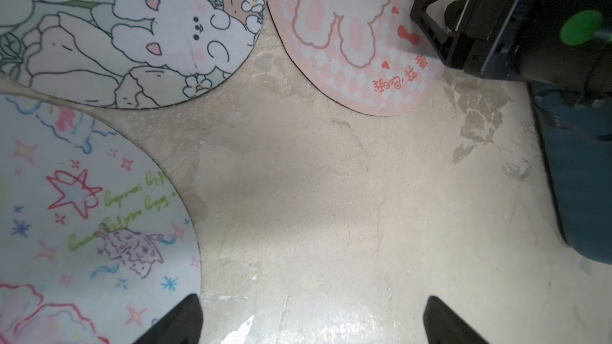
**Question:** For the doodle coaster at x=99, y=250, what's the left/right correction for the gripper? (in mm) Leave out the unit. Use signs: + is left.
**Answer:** +117

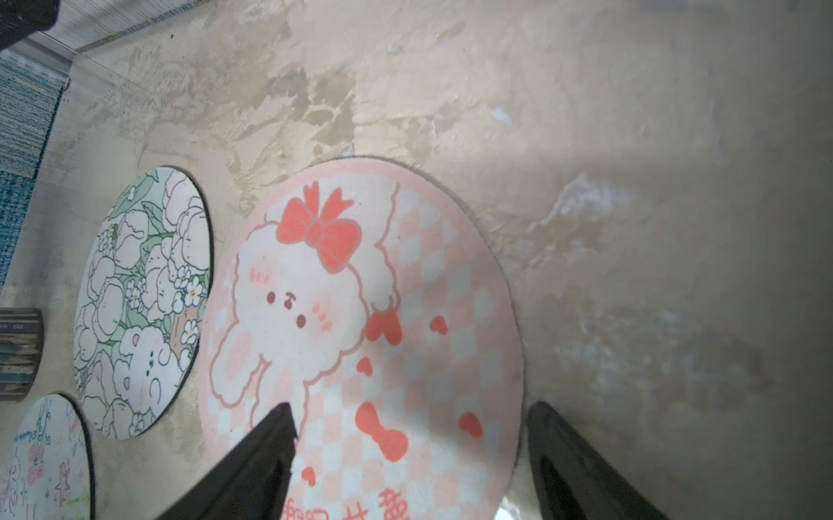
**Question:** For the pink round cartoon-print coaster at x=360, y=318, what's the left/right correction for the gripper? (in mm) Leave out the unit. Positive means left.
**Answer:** +24

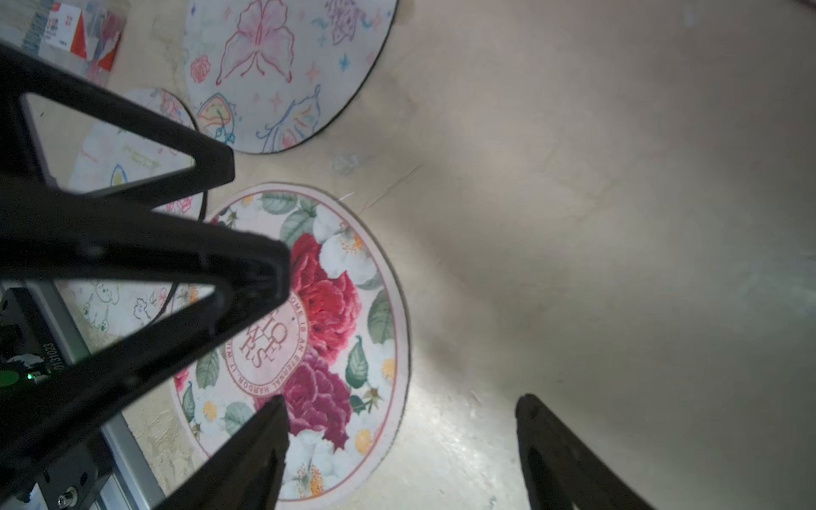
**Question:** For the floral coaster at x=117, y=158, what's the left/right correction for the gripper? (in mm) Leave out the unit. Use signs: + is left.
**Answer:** +237

